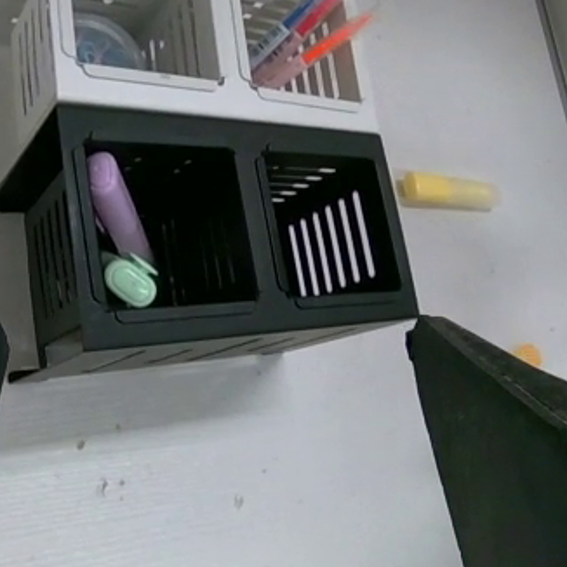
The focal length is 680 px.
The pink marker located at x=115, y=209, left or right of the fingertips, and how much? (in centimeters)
left: 4.7 cm
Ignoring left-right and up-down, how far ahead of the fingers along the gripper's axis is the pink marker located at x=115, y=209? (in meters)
~0.127 m
